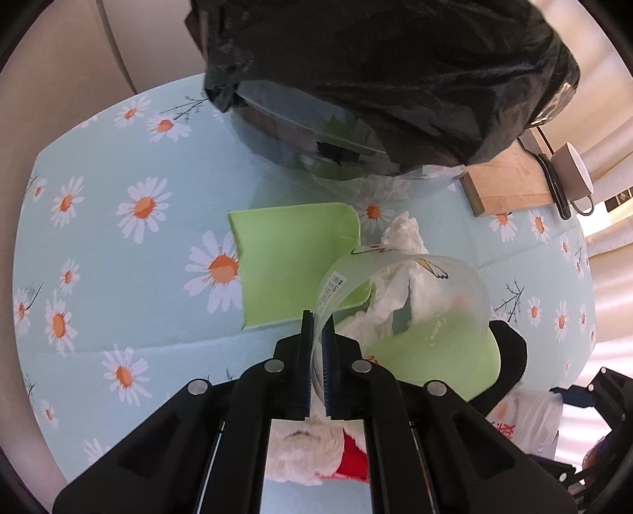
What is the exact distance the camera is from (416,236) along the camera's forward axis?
16.6cm

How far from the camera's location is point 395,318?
16.6cm

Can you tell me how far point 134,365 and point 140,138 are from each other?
0.225m

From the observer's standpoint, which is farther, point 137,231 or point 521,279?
point 521,279

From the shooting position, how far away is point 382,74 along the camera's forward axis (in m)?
0.062

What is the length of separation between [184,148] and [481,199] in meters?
0.302

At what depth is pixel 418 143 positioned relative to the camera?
3.00 inches

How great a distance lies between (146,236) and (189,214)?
0.143 feet

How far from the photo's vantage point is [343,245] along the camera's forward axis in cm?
16.0

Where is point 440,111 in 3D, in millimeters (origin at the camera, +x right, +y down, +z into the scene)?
(42, -49, 64)

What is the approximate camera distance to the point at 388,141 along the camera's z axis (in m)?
0.082

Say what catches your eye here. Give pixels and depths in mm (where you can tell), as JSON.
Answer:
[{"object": "green sheet", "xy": [292, 266], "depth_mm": 167}, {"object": "mug", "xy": [575, 170]}, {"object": "daisy tablecloth", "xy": [117, 238], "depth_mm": 164}, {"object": "clear plastic cup", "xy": [415, 293]}]

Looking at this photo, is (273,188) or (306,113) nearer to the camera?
(306,113)

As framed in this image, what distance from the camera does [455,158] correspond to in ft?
0.240

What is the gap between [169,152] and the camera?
19.1 centimetres

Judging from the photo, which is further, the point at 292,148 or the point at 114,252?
the point at 114,252

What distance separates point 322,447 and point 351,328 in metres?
0.081

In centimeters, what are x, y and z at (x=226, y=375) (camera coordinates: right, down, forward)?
(-6.6, 8.6, 15.6)
